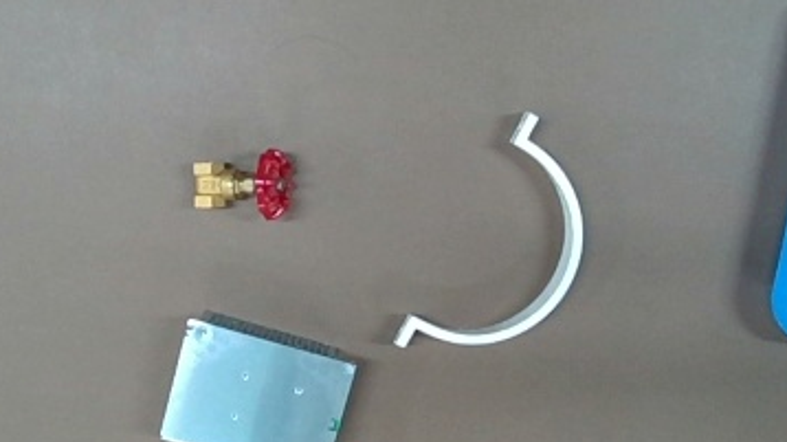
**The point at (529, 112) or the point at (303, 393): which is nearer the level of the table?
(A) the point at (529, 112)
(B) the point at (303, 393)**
(A)

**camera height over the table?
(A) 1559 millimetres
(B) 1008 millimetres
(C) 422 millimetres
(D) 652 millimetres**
(D)

